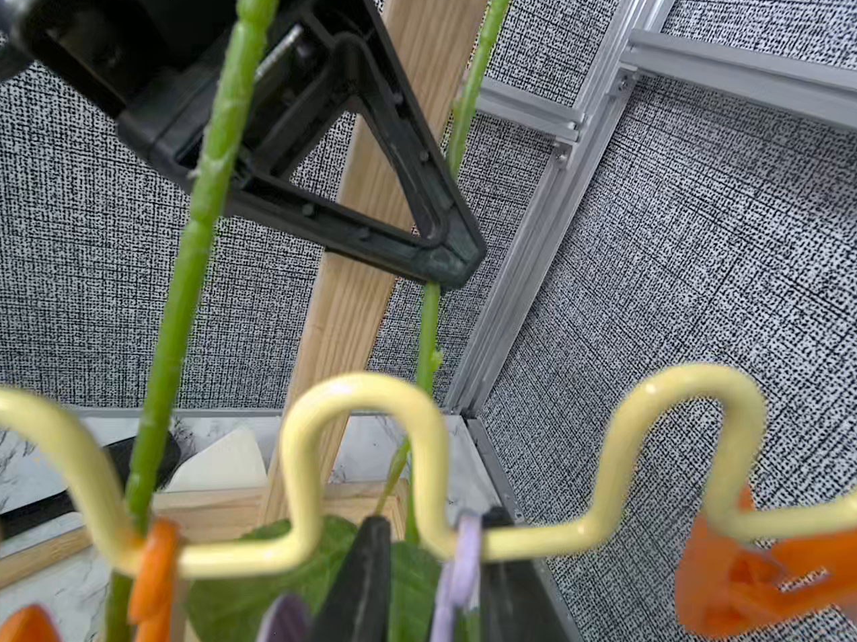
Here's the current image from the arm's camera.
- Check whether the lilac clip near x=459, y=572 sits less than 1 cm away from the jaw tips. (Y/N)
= N
